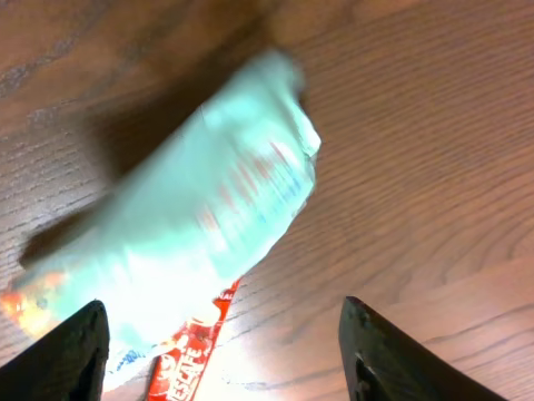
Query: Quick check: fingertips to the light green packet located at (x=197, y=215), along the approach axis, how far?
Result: ~6.9 cm.
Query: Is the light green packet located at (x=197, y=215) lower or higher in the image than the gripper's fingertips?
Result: Higher.
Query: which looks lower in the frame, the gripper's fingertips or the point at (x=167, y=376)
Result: The point at (x=167, y=376).
